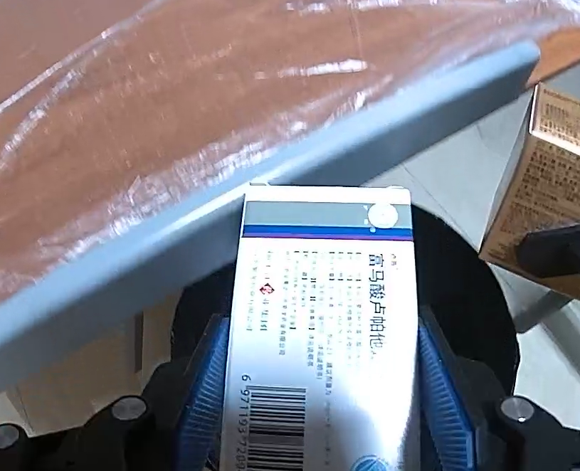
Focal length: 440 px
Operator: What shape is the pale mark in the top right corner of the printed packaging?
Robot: The pale mark is round.
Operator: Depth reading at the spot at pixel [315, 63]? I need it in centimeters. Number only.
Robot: 20.0
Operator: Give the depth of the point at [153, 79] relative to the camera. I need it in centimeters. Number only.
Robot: 19.6
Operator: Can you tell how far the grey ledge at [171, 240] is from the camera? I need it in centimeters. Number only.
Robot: 13.6
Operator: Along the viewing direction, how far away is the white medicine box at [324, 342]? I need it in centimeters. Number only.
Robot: 11.1
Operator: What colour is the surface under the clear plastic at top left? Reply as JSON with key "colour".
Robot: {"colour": "brown"}
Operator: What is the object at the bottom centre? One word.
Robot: Box
